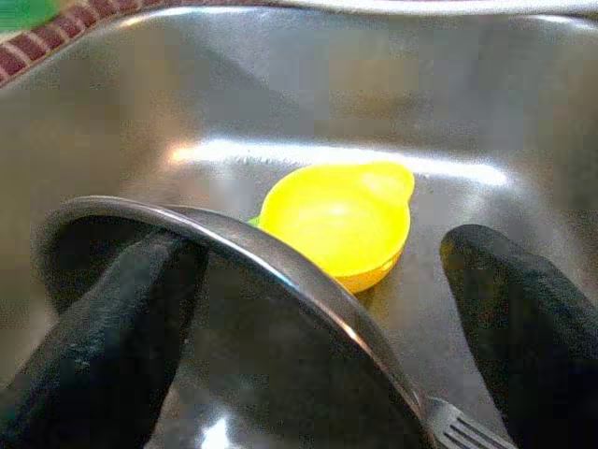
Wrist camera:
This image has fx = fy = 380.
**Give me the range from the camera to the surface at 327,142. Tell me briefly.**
Somewhere near 34.8 cm.

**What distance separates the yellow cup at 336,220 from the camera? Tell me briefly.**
The yellow cup at 336,220 sits about 27.8 cm away.

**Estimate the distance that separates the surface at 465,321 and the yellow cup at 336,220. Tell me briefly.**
Looks like 18.9 cm.

